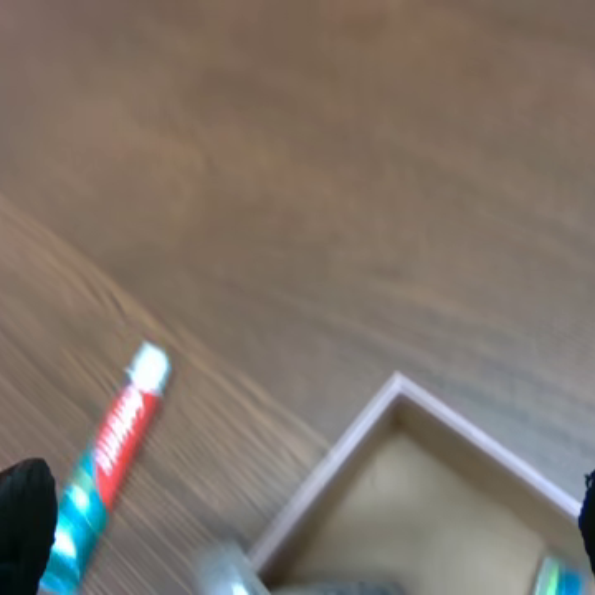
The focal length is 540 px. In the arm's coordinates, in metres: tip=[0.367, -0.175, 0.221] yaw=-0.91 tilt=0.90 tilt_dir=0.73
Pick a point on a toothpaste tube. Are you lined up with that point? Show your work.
Toothpaste tube: at (86, 504)
Going straight down, the gripper lands at: (357, 530)
Gap right in the picture ≈ -0.158 m
Gap up in the picture ≈ 0.013 m
Picture right, in the arm's axes = (cos(yaw), sin(yaw)) = (cos(-0.91), sin(-0.91)) = (0.614, -0.790)
Picture up, in the arm's axes = (-sin(yaw), cos(yaw)) = (0.790, 0.614)
Move = gap right × picture right + gap up × picture up = -0.158 × (0.614, -0.790) + 0.013 × (0.790, 0.614) = (-0.087, 0.133) m
New position = tip + move = (0.367, -0.175) + (-0.087, 0.133) = (0.280, -0.042) m
Distance to move = √((-0.087)² + 0.133²) = 0.159 m
Lined up (within 0.02 m)? 0.159 ≥ 0.02, so no
